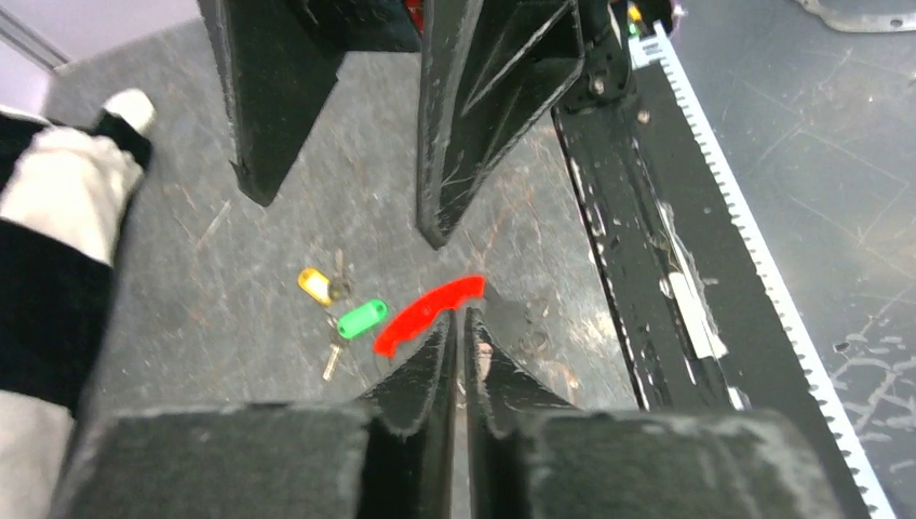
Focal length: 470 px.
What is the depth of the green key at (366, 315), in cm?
41.8
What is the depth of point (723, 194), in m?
0.40
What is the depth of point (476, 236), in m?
0.44
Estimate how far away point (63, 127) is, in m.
0.49
